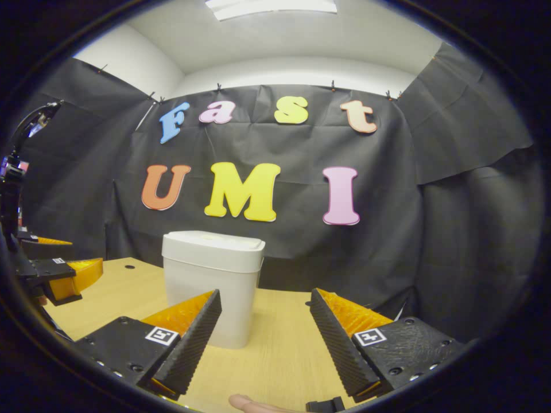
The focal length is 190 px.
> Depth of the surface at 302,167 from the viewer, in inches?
Approximately 33.5 inches.
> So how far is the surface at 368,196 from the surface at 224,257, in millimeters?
Straight line: 710 millimeters.
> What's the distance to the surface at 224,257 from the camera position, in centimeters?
Estimated at 29.5 centimeters.
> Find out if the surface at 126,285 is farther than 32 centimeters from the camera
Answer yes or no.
yes
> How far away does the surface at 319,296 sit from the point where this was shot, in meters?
That's 0.133 meters.
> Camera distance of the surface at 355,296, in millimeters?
About 709 millimeters from the camera.
